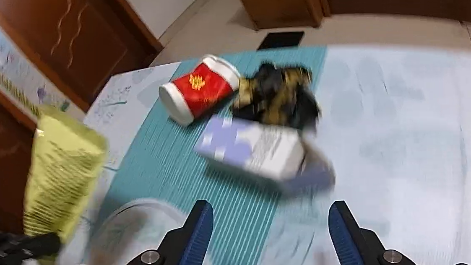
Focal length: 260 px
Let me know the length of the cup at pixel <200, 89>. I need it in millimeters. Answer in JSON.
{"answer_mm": 96}
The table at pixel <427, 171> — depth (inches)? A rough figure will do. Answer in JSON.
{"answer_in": 7}
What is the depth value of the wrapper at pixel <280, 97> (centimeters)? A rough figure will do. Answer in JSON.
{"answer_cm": 21}
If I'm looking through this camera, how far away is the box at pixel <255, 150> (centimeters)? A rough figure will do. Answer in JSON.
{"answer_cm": 20}
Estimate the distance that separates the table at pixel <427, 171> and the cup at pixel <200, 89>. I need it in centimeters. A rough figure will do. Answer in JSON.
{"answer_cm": 24}
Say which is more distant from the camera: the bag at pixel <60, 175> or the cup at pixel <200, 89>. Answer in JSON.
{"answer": "cup"}
